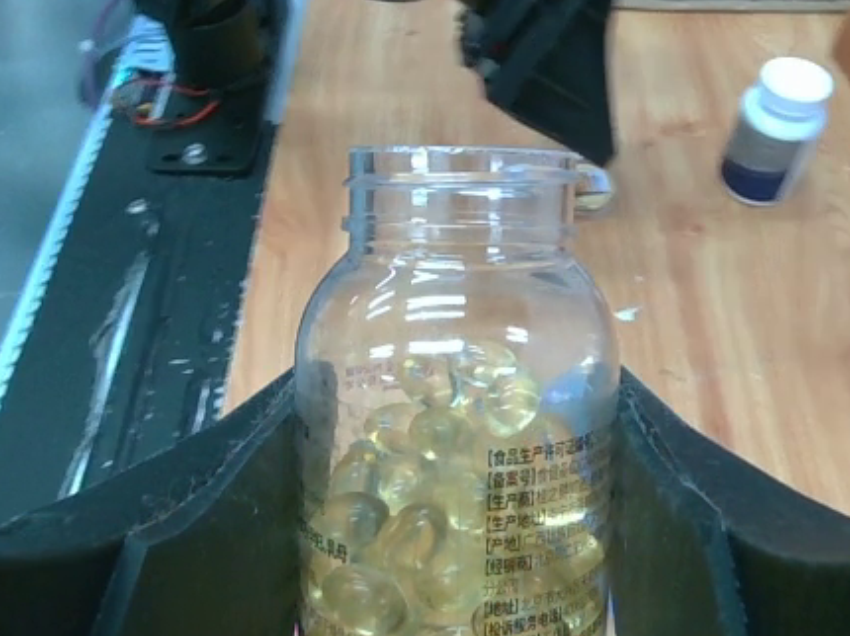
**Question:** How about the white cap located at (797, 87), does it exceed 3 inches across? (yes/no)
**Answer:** No.

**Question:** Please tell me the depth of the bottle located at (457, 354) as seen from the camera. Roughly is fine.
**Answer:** 4 inches, roughly.

